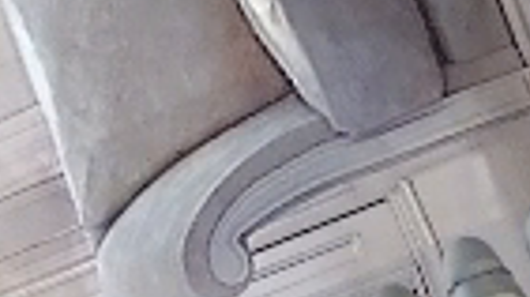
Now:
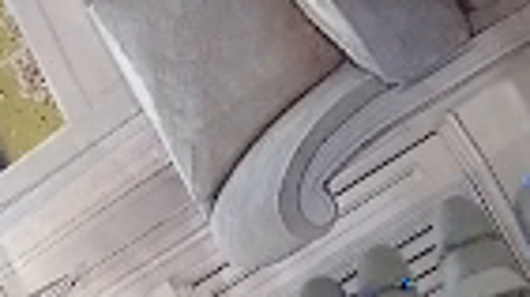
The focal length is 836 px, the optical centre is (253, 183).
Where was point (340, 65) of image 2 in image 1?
[283, 97]
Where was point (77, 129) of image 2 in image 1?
out of view
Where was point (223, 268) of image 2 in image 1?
out of view
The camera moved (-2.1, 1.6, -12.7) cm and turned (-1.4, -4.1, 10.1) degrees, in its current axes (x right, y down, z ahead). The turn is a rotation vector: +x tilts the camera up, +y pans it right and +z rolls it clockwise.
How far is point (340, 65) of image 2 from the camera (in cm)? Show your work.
Same point in image 1: (283, 97)
Lens distortion: small, but non-square pixels can throw off triangulation
Depth: about 68.5 cm
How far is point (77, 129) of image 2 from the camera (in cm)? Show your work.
Same point in image 1: out of view, so can't triangulate
Depth: about 73.5 cm
